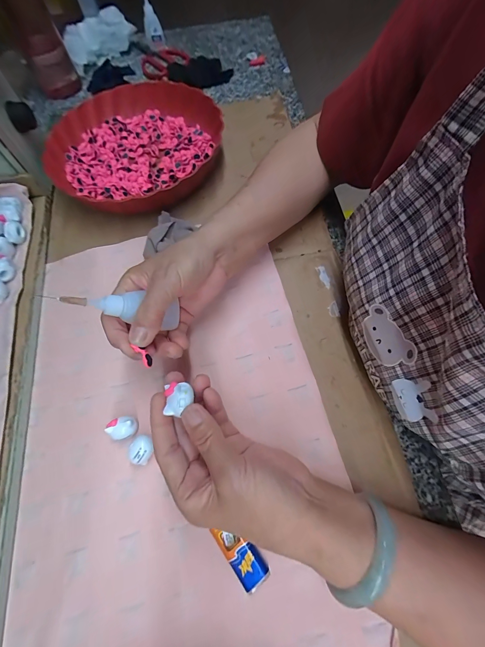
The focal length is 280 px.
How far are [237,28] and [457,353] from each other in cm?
81.1

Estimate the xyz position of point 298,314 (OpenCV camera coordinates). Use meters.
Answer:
(0.062, -0.010, 0.313)

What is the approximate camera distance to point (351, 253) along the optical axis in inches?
9.91

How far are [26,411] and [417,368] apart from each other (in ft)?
1.17

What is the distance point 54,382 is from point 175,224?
0.22 m

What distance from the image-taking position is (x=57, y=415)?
11.07 inches

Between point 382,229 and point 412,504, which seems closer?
point 382,229

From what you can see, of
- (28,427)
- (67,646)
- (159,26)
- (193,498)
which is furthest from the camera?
(159,26)

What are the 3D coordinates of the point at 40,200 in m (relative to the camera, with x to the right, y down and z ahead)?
(-0.276, -0.168, 0.381)

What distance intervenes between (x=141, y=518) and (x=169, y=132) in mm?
516

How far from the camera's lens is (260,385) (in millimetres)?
281

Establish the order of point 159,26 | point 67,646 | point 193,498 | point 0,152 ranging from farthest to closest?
point 159,26 → point 0,152 → point 67,646 → point 193,498

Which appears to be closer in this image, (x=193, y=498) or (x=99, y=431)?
(x=193, y=498)

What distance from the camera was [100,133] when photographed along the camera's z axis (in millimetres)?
438

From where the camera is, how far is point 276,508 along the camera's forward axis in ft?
0.57

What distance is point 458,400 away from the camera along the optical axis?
0.17 m

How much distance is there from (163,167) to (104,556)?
1.511 feet

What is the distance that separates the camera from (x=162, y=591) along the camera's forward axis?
219 millimetres

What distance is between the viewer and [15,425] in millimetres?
269

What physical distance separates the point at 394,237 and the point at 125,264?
11.84 inches

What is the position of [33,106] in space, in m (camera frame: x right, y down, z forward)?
(-0.397, -0.411, 0.528)

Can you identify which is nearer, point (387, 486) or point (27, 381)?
point (387, 486)

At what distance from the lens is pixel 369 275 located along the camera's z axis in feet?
0.77
